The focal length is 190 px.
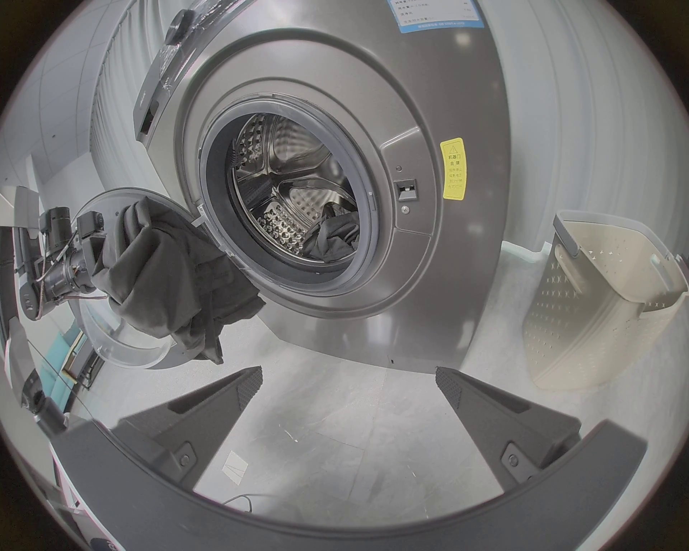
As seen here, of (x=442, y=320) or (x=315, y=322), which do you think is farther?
(x=315, y=322)

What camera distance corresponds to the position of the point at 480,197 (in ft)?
0.467

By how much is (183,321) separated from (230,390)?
0.160 meters

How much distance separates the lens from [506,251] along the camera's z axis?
65.3 centimetres

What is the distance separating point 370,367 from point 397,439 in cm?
20.9

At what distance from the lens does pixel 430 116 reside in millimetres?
116

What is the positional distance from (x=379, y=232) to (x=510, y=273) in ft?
2.260

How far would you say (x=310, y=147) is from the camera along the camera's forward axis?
0.437m

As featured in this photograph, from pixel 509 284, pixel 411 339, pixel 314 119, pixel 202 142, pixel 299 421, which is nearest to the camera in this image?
pixel 314 119

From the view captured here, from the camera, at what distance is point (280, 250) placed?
0.424 m

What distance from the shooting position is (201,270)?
21.8cm

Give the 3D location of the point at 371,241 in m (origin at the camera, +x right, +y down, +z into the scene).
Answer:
(0.034, -0.042, 0.230)

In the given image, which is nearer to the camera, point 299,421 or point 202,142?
point 202,142

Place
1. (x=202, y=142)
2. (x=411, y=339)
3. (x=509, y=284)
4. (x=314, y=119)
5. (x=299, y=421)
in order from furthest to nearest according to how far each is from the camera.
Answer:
(x=509, y=284) → (x=299, y=421) → (x=411, y=339) → (x=202, y=142) → (x=314, y=119)

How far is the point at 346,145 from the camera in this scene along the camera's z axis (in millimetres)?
161

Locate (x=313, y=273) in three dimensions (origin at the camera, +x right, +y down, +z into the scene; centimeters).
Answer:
(-6.5, -0.4, 38.7)

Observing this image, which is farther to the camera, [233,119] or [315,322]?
[315,322]

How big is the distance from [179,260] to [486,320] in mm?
723

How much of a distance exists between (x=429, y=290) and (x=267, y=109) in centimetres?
30.1

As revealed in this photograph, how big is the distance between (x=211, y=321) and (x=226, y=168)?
0.891ft

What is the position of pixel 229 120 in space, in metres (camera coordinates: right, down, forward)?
(-0.146, -0.197, 0.169)

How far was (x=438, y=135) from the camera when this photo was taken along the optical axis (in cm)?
12.4

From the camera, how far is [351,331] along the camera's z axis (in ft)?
1.318
